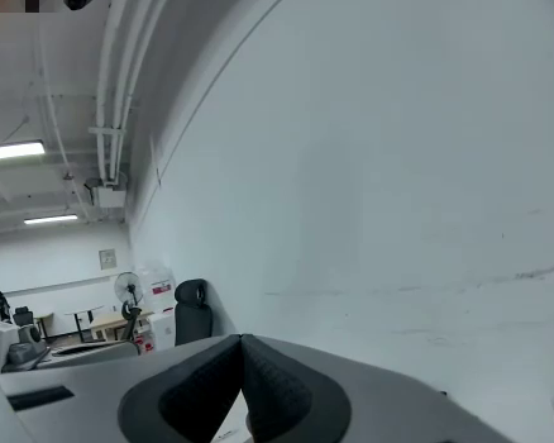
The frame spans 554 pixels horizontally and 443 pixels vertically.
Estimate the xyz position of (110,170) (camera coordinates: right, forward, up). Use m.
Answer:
(-2.466, 2.201, 0.859)

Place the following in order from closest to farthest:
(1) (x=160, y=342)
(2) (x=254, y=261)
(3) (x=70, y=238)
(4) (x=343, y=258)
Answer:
(4) (x=343, y=258) < (2) (x=254, y=261) < (1) (x=160, y=342) < (3) (x=70, y=238)

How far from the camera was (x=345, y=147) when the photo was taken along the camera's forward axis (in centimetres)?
50.1

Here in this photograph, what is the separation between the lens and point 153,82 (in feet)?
5.36

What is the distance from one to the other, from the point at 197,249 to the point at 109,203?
10.702 ft

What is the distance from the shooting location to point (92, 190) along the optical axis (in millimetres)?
2408

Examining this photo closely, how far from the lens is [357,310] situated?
485 millimetres

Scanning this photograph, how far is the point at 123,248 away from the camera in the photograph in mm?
4356

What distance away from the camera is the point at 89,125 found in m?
1.75

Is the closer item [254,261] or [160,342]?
[254,261]

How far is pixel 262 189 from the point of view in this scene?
0.72m

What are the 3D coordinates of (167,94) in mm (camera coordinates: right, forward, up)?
(-947, 1422, 1211)

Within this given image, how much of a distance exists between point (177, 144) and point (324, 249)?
4.377ft

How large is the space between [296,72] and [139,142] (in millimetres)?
2656

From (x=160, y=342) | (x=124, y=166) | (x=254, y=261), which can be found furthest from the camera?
(x=124, y=166)

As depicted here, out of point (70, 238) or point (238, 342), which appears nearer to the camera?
point (238, 342)

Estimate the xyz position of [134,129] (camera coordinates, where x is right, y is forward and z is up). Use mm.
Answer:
(-2109, 2313, 1491)

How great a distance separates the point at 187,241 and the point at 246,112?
0.93 m

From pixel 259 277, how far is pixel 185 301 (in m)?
0.71

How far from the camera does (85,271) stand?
345.8 cm

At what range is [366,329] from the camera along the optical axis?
0.46m

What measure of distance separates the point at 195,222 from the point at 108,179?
108.56 inches

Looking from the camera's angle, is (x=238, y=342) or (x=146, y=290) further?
(x=146, y=290)
